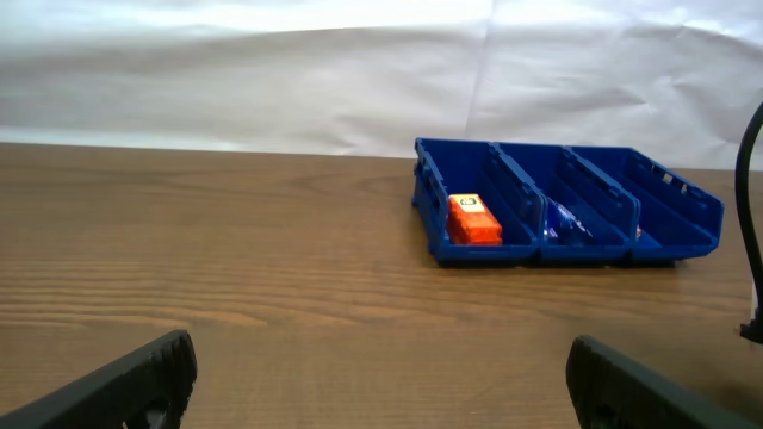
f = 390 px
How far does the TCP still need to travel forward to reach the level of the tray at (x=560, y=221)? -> around 32.4 cm
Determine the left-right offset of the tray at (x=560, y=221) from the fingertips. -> 18.9 cm to the right
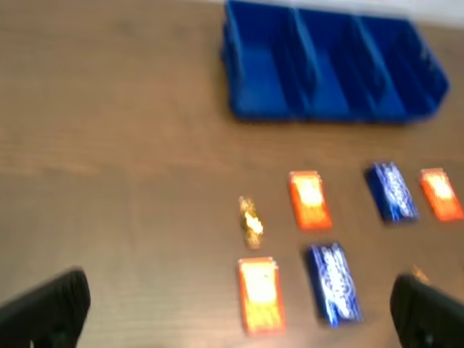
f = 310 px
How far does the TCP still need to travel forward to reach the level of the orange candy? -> around 15.8 cm
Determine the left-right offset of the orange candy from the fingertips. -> 1.6 cm to the right
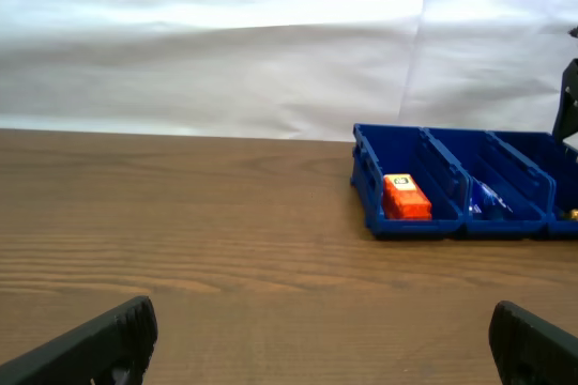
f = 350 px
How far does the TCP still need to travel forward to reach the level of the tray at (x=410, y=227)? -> around 25.3 cm
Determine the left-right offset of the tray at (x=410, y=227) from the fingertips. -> 8.5 cm to the right
